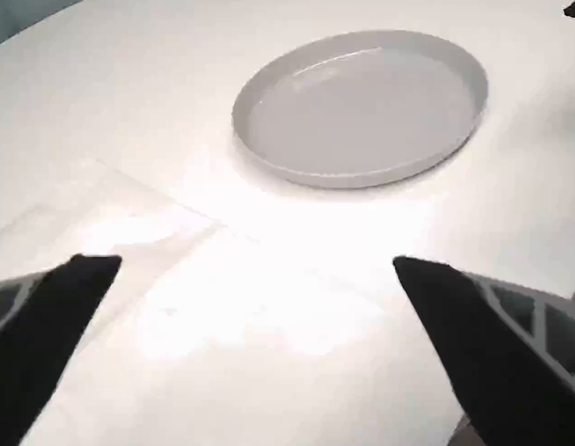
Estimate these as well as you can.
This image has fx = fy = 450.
Measured in 3D, the distance from point (328, 252) to point (338, 129) is 109 mm.
The camera sees point (190, 139) at a depth of 352 mm.
Along the camera's viewing axis, point (153, 274) is 264 mm out.
Point (328, 252) lies at roughly 251 mm from the camera.
Relative to the camera, point (338, 129) sits at a depth of 318 mm.
Between point (358, 153) and point (153, 274), the distance is 153 mm.
The distance between the lens and point (358, 153) is 296 mm.
The nearer to the camera, of point (529, 146) and point (50, 187), is point (529, 146).
